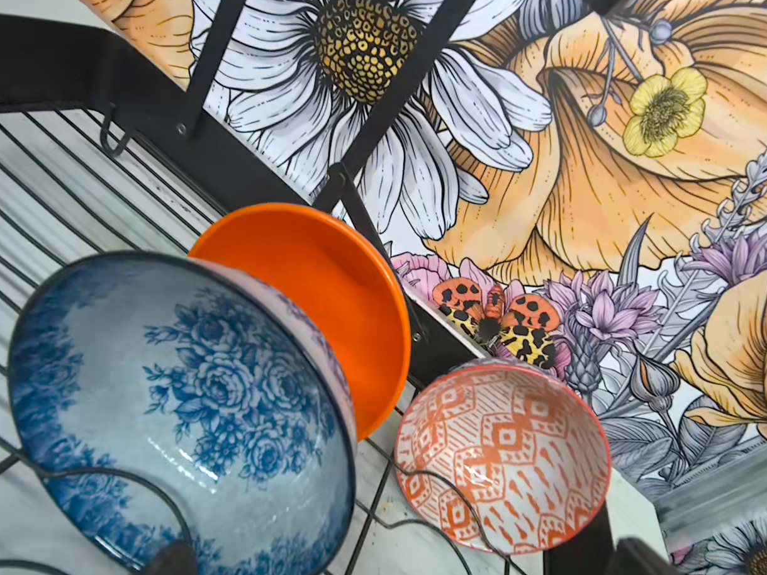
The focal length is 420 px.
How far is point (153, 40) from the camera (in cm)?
42.1
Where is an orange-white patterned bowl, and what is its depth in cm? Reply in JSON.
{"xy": [494, 428], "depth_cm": 26.5}
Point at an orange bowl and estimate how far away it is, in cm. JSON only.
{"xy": [285, 244], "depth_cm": 19.0}
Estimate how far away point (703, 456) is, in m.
0.483
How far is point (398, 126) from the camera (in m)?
0.400
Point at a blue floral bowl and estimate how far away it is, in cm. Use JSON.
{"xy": [175, 375], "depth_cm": 16.7}
